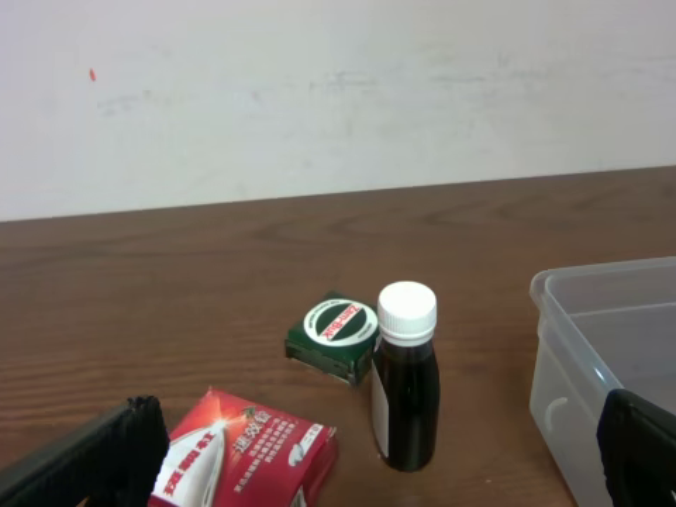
1. Please estimate how far the white cap @ (407, 311) lies from pixel (171, 217). Measure in millimeters.
450 mm
2. Could you check which is nearer to the camera, the small green box @ (334, 335) or the white cap @ (407, 311)?
the white cap
3. Is the camera closer to the red box @ (244, 454) than to pixel (603, 172)? Yes or no?
yes
4. Depth-wise, how much farther is pixel (321, 159) than pixel (476, 421), in millimeters?
295 mm
5. the camera and pixel (530, 109) more than 300 mm apart? Yes or no?
yes
6. What depth does the camera see pixel (171, 217) at, in millimeters?
593 mm
7. Could you check if pixel (114, 397) is closer to the camera than 440 mm? Yes or no?
yes
